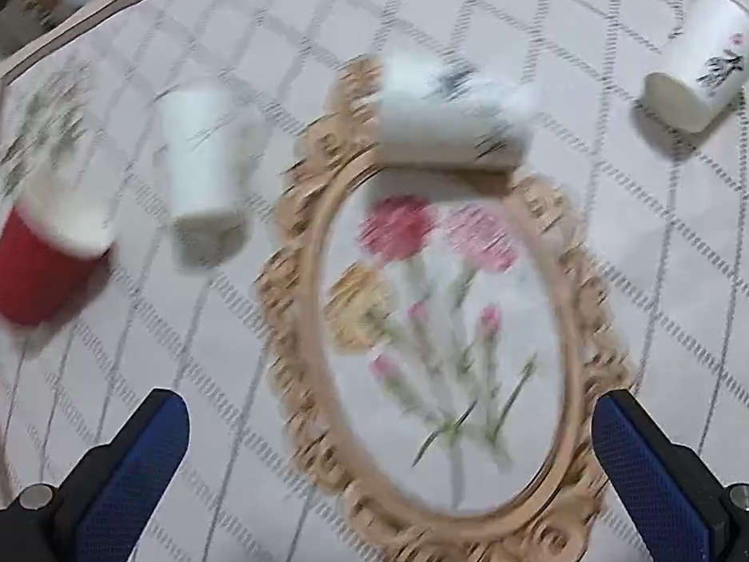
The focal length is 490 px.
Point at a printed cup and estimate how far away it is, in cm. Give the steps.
Position in the image: (452, 115)
Opposite edges: (372, 108), (534, 117)
Size in the image = √((534 - 372)² + (117 - 108)²) = 162 px
Actual size ≈ 9.5 cm
Depth = focal length × actual size / size in the image = 490 × 9.5 / 162 = 28.7 cm
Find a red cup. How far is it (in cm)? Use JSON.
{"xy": [45, 259], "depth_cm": 29.1}
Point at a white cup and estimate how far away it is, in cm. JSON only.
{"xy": [205, 171], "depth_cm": 29.4}
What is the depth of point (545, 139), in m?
0.319
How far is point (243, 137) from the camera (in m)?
0.317
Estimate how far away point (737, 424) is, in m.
0.248
